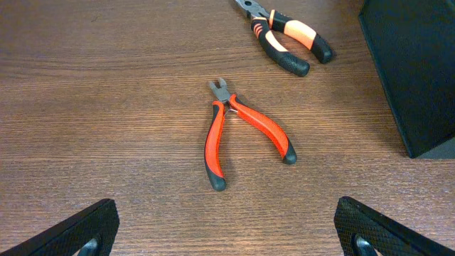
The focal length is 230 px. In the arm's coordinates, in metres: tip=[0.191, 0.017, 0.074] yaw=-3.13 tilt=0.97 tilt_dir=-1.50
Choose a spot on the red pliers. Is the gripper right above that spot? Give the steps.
Red pliers: pixel (258, 120)
Where the gripper would land: (235, 231)
Gap right in the image ≈ 0.021 m
Gap up in the image ≈ 0.088 m
Image right, in the arm's axes = (cos(yaw), sin(yaw)) = (cos(-3.13), sin(-3.13)) = (-1.000, -0.012)
Image up, in the arm's axes = (-sin(yaw), cos(yaw)) = (0.012, -1.000)
Move = gap right × image right + gap up × image up = 0.021 × (-1.000, -0.012) + 0.088 × (0.012, -1.000) = (-0.020, -0.088) m
Goal = tip + move = (0.191, 0.017) + (-0.020, -0.088) = (0.171, -0.071) m
Length of the move = √((-0.020)² + (-0.088)²) = 0.090 m
Lined up (within 0.02 m)? 0.090 ≥ 0.02, so no
